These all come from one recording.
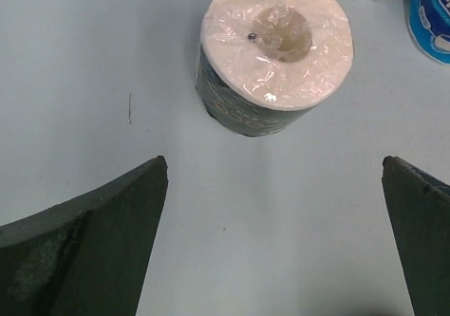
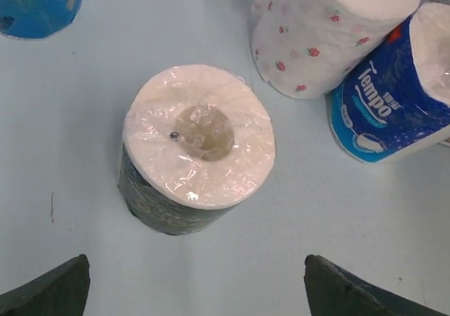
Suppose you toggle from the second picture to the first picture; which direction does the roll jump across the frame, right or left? Right.
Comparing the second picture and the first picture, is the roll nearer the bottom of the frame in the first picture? No.
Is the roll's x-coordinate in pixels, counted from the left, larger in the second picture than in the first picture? No.
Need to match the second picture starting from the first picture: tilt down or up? Up.
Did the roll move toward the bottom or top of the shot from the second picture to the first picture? Top.
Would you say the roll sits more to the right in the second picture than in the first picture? No.
